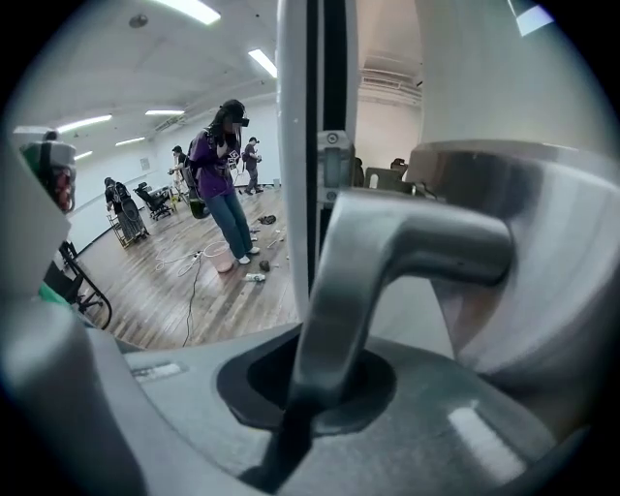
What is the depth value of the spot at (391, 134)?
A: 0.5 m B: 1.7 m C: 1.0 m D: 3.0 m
D
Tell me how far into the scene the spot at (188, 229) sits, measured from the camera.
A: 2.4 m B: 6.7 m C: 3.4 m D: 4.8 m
A
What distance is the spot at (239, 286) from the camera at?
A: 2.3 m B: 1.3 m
B
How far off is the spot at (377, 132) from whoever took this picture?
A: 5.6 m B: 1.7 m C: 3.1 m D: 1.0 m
C
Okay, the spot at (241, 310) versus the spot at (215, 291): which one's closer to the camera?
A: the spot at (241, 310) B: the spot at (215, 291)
A
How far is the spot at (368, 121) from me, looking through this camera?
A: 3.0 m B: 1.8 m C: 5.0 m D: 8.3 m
A
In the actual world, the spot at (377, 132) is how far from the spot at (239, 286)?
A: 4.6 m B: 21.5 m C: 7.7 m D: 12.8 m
A
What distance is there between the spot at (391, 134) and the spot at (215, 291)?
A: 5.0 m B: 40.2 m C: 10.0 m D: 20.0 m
A
